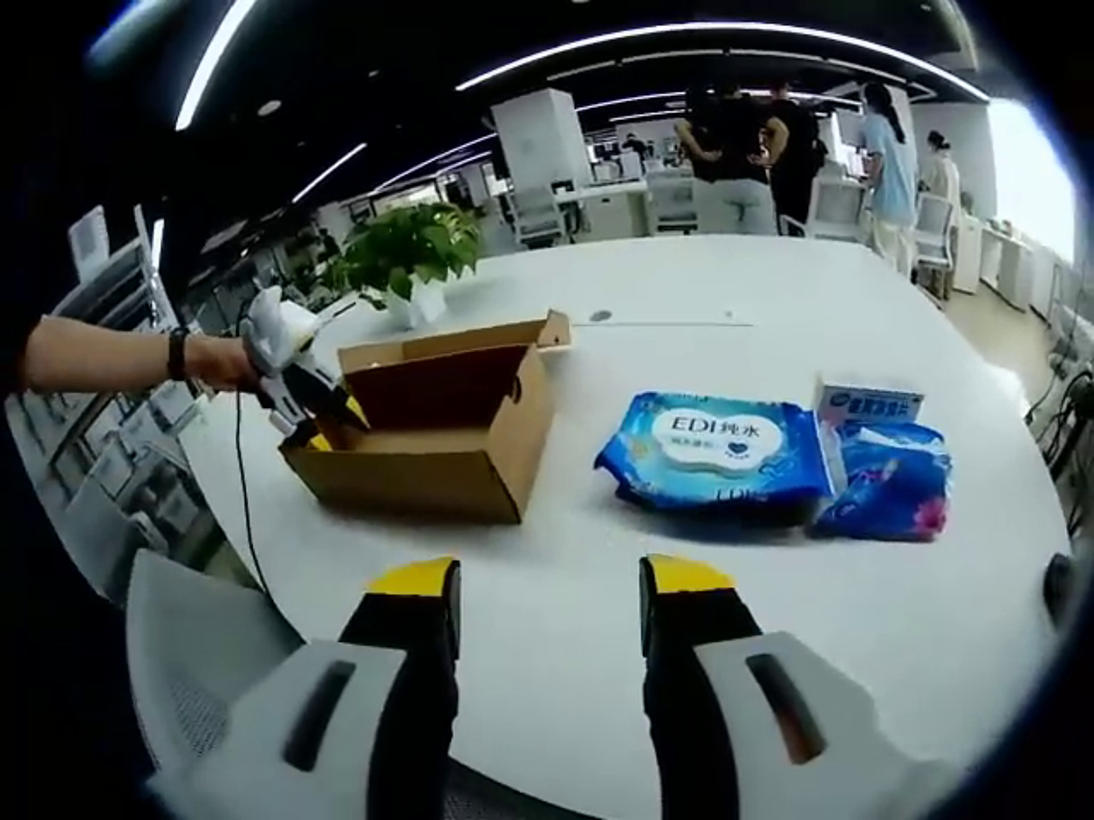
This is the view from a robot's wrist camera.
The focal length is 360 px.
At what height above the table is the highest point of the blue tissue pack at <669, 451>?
~4.7 cm
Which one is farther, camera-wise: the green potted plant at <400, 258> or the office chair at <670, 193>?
the office chair
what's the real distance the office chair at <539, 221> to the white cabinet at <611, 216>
~71.1 cm
